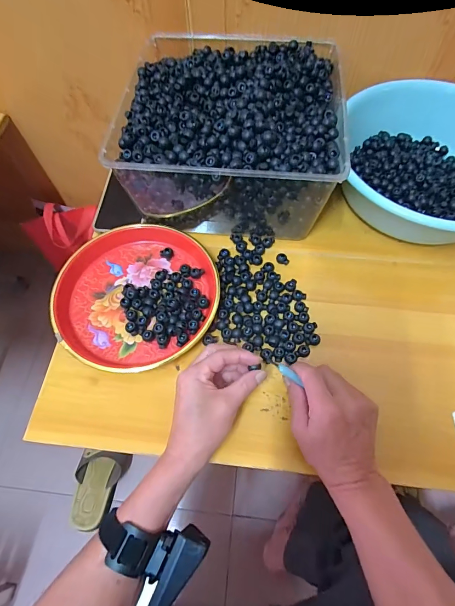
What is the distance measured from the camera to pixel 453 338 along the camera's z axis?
440mm

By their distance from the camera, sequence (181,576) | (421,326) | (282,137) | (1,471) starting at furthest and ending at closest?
(1,471) > (421,326) > (282,137) > (181,576)

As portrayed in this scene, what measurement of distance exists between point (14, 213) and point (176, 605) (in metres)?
0.94

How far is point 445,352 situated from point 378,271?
0.443 feet

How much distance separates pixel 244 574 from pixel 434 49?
985 mm

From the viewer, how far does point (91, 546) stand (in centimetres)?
30.7

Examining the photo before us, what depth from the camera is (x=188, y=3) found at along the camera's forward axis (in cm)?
46.5

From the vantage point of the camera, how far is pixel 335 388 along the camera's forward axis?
13.80 inches

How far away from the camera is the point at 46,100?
0.62 m

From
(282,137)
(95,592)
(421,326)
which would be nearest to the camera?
(95,592)

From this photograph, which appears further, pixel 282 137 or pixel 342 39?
pixel 342 39

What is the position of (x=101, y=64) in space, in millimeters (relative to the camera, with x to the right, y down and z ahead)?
(-201, -382, 544)

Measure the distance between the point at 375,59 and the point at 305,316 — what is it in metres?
0.39

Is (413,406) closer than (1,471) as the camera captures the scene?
Yes

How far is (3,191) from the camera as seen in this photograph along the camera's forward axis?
2.680ft

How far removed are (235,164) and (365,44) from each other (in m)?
0.30

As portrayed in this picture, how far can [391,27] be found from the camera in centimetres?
46.5

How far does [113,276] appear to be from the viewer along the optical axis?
48.9cm

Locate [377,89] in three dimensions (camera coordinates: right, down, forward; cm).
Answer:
(21.7, -30.8, 49.0)

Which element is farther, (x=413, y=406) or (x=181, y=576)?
(x=413, y=406)

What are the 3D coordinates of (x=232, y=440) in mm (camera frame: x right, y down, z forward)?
(5, 160, 394)

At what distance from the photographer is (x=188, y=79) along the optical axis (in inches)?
18.51

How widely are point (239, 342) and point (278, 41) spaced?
430mm
